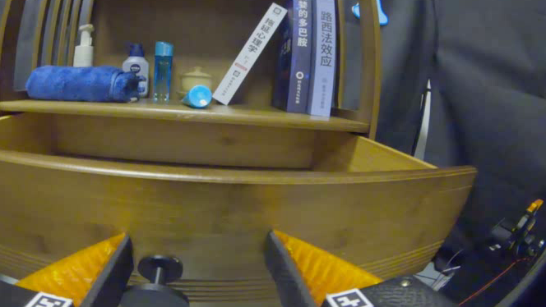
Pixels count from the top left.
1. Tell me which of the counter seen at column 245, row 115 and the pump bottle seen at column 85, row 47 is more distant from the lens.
Farther: the pump bottle
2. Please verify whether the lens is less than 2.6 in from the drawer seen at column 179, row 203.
no
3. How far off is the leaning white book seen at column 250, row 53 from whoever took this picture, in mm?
Its depth is about 461 mm.
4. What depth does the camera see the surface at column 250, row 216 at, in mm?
I'd estimate 152 mm.
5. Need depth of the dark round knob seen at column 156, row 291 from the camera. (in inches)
The camera is 4.1 in from the dark round knob seen at column 156, row 291.
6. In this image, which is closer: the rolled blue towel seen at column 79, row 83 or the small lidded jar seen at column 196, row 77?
That would be the rolled blue towel.
